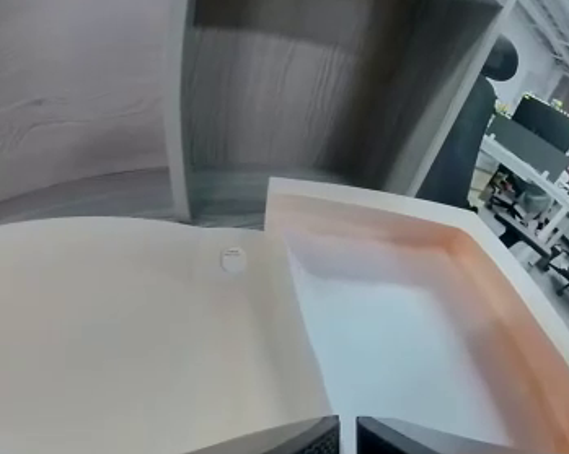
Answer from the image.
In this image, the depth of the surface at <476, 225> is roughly 216 mm.
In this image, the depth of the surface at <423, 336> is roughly 165 mm.
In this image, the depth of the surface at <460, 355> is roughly 149 mm.
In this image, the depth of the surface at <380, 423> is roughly 74 mm.
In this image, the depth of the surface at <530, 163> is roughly 1424 mm.
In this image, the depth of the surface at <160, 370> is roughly 130 mm.
